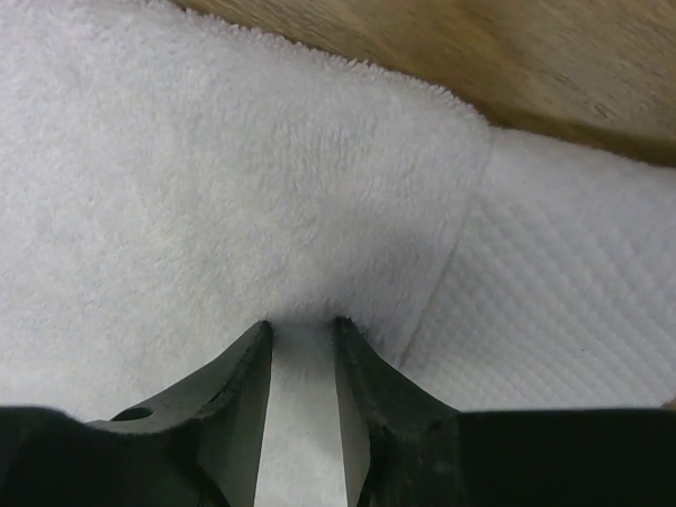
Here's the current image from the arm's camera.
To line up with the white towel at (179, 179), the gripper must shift left.
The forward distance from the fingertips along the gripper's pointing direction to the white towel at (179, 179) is 1.1 inches.
